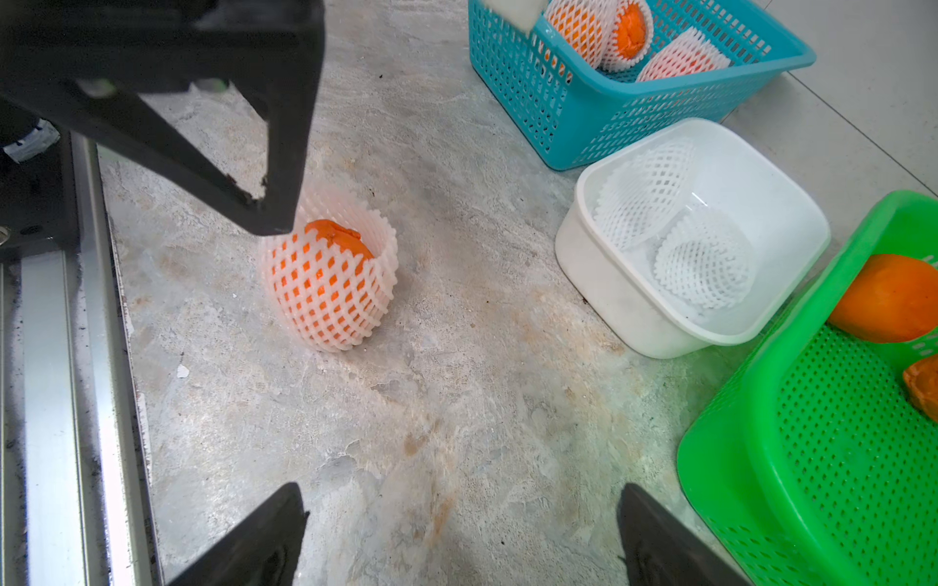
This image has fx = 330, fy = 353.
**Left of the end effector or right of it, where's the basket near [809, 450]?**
right

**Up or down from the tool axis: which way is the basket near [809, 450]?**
down

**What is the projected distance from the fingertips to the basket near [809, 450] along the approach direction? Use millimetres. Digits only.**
131

